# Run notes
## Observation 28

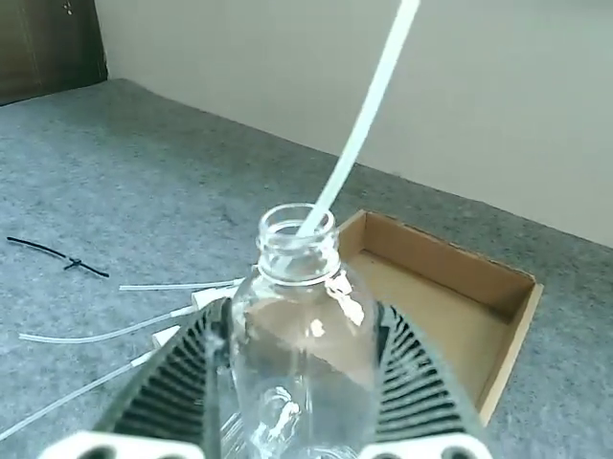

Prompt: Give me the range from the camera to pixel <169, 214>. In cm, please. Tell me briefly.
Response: 42.0 centimeters from the camera.

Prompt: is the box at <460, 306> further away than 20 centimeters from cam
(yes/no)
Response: yes

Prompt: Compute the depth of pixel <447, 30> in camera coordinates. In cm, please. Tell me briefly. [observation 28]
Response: The camera is 41.9 centimeters from pixel <447, 30>.

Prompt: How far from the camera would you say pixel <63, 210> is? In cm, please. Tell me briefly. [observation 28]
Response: That's 41.2 centimeters.

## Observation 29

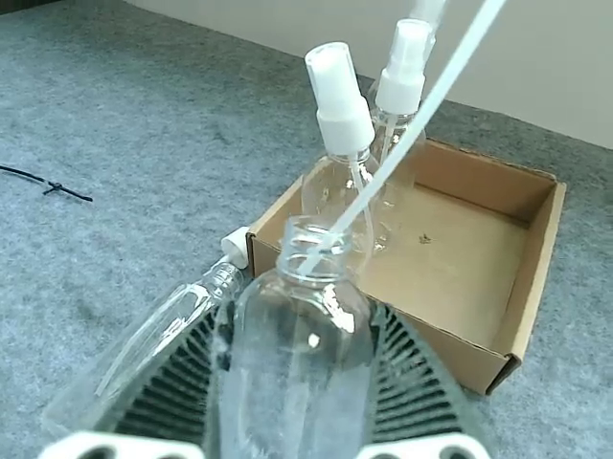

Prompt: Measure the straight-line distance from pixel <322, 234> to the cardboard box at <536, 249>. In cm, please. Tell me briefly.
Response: 19.2 centimeters or so.

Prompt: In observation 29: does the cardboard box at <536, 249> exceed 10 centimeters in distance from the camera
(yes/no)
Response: yes

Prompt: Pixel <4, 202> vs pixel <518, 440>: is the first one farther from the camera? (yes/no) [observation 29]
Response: yes

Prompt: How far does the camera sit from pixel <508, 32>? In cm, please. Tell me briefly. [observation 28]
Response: The camera is 39.2 centimeters from pixel <508, 32>.

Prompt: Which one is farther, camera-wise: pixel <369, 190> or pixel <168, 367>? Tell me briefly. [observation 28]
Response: My answer is pixel <369, 190>.

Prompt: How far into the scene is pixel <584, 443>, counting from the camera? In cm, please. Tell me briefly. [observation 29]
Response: It's about 20.8 centimeters away.

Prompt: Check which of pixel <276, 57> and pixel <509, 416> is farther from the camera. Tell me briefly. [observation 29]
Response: Probably pixel <276, 57>.

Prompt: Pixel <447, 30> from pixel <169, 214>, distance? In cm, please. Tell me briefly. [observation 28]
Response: Around 32.4 centimeters.

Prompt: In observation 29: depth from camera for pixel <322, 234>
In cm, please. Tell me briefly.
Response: Looks like 11.5 centimeters.

